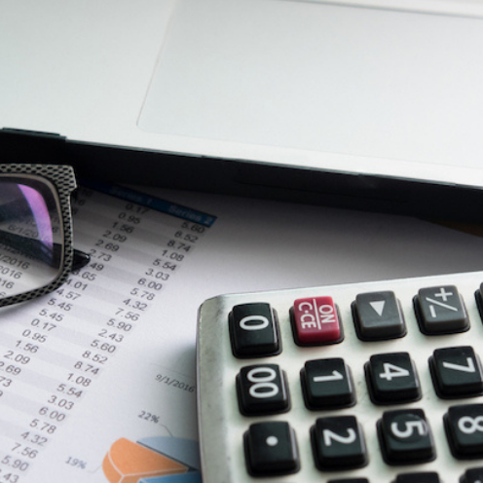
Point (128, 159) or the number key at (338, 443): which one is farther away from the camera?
point (128, 159)
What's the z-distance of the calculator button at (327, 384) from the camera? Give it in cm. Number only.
27.3
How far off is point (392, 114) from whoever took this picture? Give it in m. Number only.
0.317
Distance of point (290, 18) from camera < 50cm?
yep
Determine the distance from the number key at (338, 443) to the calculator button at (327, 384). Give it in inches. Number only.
0.6
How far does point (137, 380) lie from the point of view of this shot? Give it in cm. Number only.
30.3
